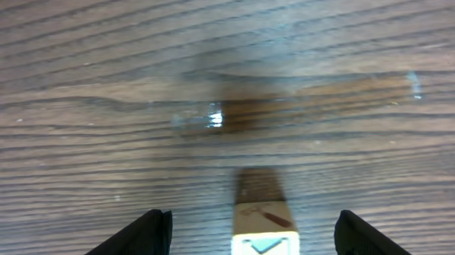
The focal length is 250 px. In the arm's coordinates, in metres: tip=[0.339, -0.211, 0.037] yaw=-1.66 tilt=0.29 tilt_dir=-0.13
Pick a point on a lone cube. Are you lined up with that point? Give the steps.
Lone cube: at (264, 221)
Where the gripper would land: (242, 184)
Offset right in the picture ≈ 0.011 m
Offset up in the picture ≈ -0.012 m
Picture right, in the arm's axes = (cos(yaw), sin(yaw)) = (cos(-1.66), sin(-1.66)) = (-0.089, -0.996)
Picture up, in the arm's axes = (-sin(yaw), cos(yaw)) = (0.996, -0.089)
Move = offset right × picture right + offset up × picture up = 0.011 × (-0.089, -0.996) + (-0.012) × (0.996, -0.089) = (-0.013, -0.010) m
Target = tip + move = (0.339, -0.211) + (-0.013, -0.010) = (0.326, -0.221) m
Length of the move = √((-0.013)² + (-0.010)²) = 0.016 m
Lined up (within 0.02 m)? 0.016 < 0.02, so yes
